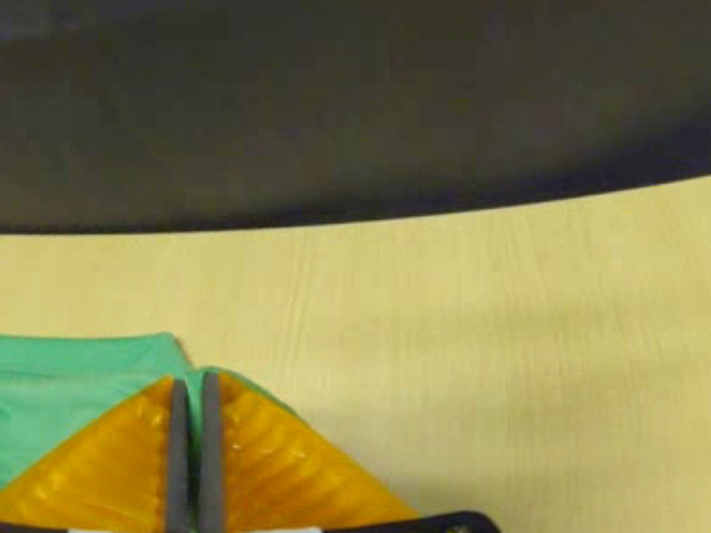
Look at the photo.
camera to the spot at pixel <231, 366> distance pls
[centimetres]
Approx. 30.8 centimetres.
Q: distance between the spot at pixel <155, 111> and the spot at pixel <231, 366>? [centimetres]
Approx. 16.8 centimetres.
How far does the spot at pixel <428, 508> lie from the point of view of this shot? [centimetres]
Approx. 24.3 centimetres.
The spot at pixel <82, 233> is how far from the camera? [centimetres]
Approx. 41.0 centimetres.
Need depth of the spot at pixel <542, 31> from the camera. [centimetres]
Approx. 26.2 centimetres.
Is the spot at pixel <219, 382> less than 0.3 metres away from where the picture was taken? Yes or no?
Yes.
